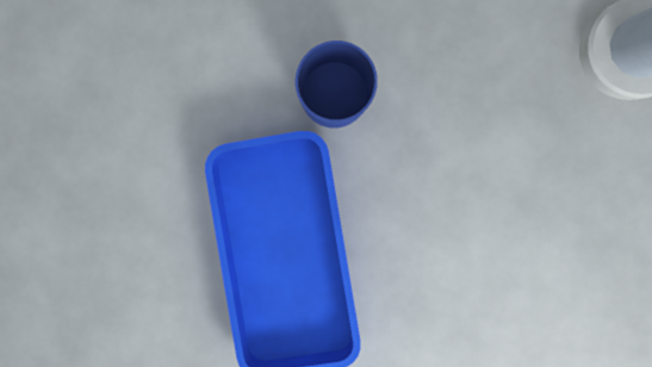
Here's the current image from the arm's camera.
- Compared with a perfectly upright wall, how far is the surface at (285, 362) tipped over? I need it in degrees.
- 2 deg
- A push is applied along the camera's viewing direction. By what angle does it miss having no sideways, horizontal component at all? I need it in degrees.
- 3 deg
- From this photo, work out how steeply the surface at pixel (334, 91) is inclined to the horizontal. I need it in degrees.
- 0 deg
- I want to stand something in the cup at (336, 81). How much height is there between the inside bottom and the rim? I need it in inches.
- 3.3 inches
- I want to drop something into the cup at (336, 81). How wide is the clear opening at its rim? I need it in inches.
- 2.4 inches
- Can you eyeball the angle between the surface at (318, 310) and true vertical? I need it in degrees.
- 90 deg
